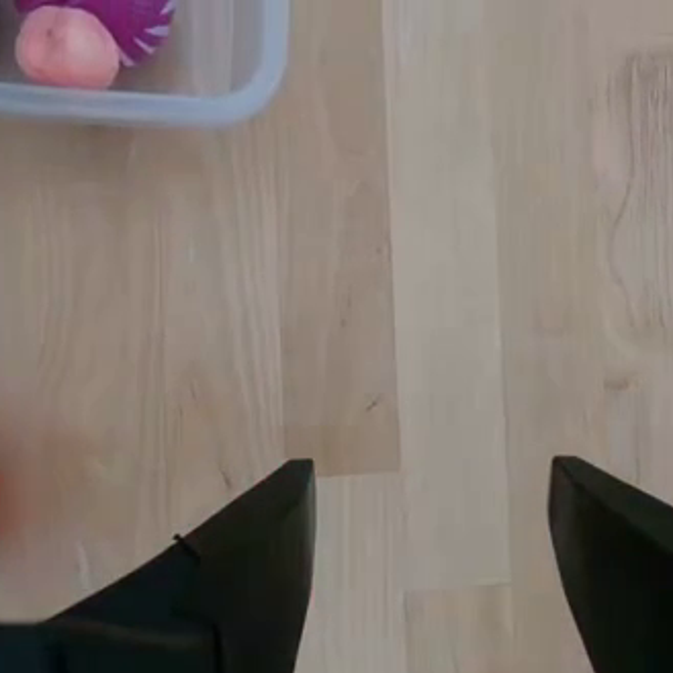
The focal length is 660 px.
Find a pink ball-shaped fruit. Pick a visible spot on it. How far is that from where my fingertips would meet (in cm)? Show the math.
Where the fingertips would meet: pixel (430, 484), depth ≈ 10.9 cm
Pink ball-shaped fruit: pixel (66, 50), depth ≈ 21.5 cm
Ahead = object depth - fingertip depth = 21.5 - 10.9 = 10.6 cm
Right of the fingertips ≈ -10.9 cm
Down from the fingertips ≈ -12.4 cm
Distance = √(ahead² + right² + down²) = √(10.6² + (-10.9)² + (-12.4)²) = 19.6 cm
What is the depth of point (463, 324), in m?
0.283
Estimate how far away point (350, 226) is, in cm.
27.6
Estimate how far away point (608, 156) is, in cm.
29.5
